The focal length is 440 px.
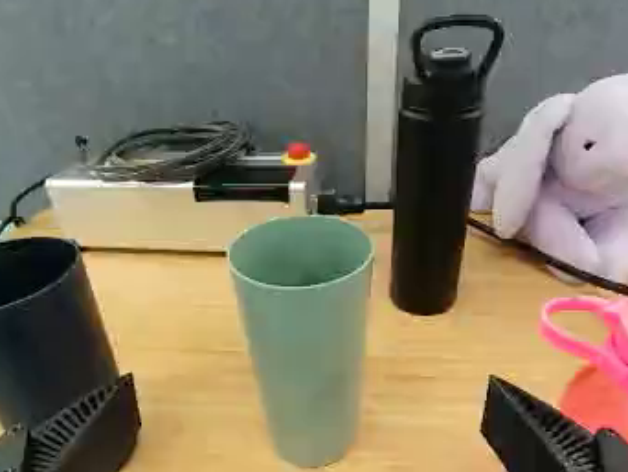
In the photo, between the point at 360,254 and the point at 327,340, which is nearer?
the point at 327,340

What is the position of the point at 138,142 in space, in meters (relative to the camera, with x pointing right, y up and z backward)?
(-0.247, 0.130, -0.635)

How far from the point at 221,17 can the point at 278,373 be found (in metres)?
0.550

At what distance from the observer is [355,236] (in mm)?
279

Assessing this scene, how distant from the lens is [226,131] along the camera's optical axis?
2.100 ft

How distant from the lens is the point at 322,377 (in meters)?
0.252

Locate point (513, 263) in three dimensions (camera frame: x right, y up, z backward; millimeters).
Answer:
(241, -35, -531)

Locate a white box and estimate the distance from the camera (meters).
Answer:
(140, 213), 0.548 meters

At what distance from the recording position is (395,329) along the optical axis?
42.8 centimetres

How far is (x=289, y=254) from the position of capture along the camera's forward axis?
300 millimetres

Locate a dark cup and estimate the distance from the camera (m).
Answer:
[30,333], 0.222 m

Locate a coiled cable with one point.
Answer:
[177, 153]

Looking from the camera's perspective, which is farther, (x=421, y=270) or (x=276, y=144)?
(x=276, y=144)

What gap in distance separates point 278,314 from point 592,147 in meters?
0.384

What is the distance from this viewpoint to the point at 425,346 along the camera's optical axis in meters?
0.405

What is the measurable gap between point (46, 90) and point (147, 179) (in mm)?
310

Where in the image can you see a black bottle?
(436, 175)

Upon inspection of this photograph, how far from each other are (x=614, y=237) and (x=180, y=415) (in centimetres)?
48.7

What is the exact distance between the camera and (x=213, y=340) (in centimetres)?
42.1

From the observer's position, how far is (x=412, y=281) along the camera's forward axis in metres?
0.433

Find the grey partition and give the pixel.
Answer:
[112, 28]

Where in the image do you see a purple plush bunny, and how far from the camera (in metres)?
(617, 149), 0.427 metres

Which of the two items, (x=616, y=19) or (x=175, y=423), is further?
(x=616, y=19)
